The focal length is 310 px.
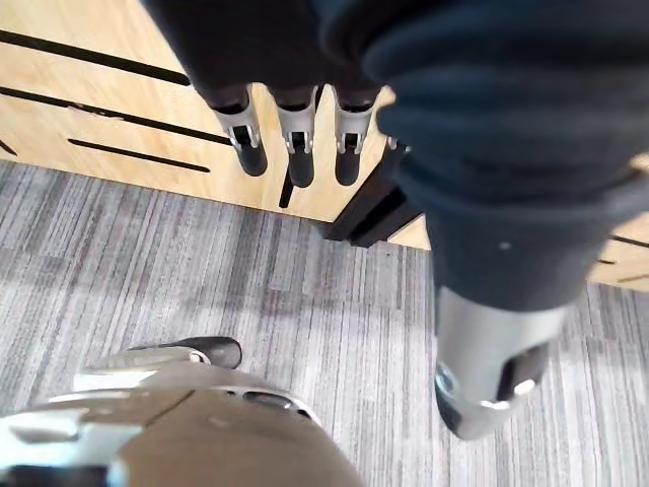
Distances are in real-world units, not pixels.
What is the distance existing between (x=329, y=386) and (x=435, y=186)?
2.186ft

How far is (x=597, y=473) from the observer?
747 mm

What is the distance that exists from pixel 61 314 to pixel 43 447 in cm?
60.7

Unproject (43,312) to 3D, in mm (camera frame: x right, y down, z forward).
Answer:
(-549, 114, 578)

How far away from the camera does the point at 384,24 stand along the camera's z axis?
6.1 centimetres

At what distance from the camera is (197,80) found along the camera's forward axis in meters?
0.101

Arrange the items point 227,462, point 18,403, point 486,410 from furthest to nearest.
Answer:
1. point 18,403
2. point 227,462
3. point 486,410

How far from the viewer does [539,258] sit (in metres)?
0.062

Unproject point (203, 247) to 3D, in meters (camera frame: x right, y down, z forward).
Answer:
(-0.290, -0.013, 0.685)

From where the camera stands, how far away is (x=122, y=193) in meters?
0.685

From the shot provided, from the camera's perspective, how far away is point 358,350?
70.3cm

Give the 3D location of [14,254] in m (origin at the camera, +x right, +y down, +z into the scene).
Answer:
(-0.627, 0.003, 0.598)

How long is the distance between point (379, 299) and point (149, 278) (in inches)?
20.20

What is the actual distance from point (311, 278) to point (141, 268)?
0.363 metres

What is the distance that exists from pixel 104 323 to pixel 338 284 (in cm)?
48.1

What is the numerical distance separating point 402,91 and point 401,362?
2.385 ft

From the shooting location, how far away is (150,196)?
69.9 cm

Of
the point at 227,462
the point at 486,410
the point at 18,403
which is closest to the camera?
the point at 486,410

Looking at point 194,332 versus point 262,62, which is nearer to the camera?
point 262,62

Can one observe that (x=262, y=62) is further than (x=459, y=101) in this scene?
Yes

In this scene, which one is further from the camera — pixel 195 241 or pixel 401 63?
pixel 195 241

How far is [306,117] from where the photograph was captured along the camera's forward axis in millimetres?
170

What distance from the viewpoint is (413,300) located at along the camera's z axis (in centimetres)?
76.9
